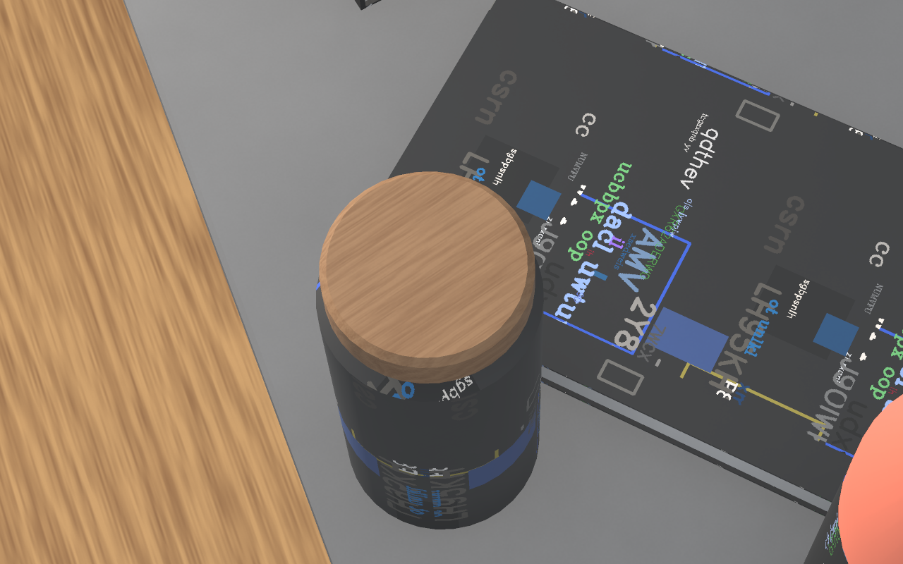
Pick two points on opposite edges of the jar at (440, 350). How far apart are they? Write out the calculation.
Physical span ≈ 6.0 cm
Opposite edges: (324, 350), (542, 350)
Span in pixels = 542 - 324 = 218 px
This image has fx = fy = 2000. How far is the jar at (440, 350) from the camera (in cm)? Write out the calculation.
Distance from the camera = focal length * physical span / span in pixels = 2000 * 6.0 / 218 = 55.0 cm
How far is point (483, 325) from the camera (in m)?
0.517
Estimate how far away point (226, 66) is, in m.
0.713
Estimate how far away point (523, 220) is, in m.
0.667
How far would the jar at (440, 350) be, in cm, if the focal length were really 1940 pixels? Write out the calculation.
Distance from the camera = focal length * physical span / span in pixels = 1940 * 6.0 / 218 = 53.4 cm
